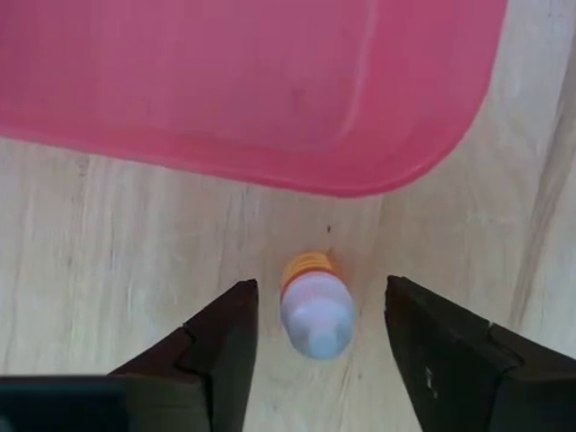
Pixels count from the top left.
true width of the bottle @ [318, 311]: 1.8 cm.
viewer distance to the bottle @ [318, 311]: 9.0 cm.
